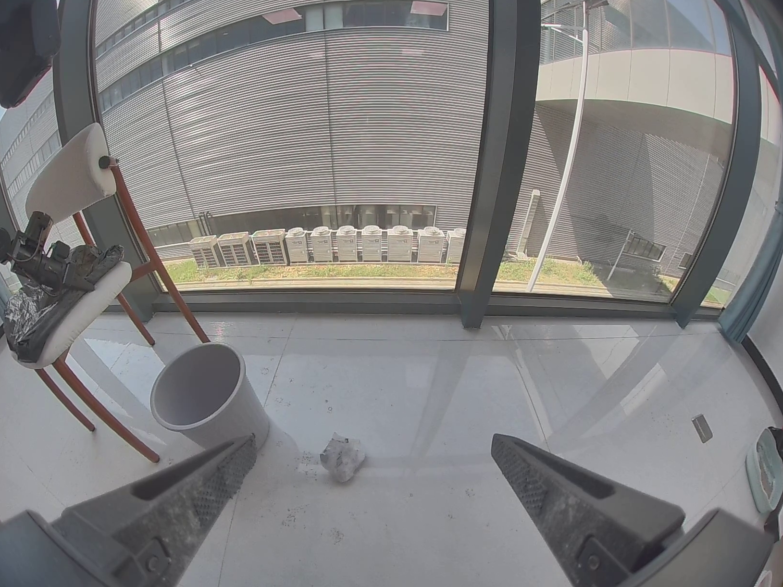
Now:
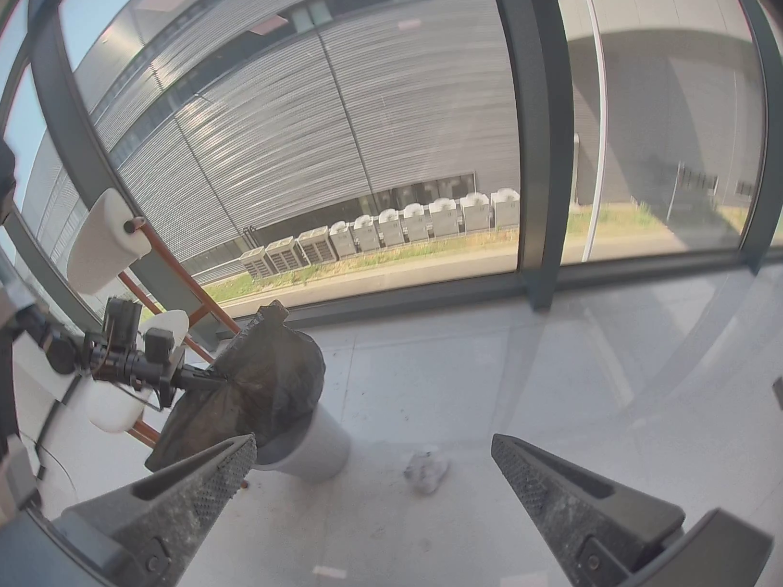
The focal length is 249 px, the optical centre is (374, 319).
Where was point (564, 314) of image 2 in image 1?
[492, 334]
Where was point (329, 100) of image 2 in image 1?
[316, 104]
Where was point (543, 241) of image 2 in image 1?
[479, 268]
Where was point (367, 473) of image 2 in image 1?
[285, 458]
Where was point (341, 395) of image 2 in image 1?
[268, 380]
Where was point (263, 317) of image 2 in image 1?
moved
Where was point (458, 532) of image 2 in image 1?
[372, 523]
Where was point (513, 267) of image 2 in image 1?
[450, 288]
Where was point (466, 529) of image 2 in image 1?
[380, 521]
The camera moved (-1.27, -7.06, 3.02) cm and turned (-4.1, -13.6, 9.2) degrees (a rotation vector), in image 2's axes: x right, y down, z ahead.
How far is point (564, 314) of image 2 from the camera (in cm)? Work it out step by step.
In image 1: (492, 334)
Lens distortion: too large to triangulate
Depth by eye ~ 71.7 cm
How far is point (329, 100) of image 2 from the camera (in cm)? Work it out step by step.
In image 1: (316, 104)
Lens distortion: too large to triangulate
Depth by eye ~ 54.6 cm
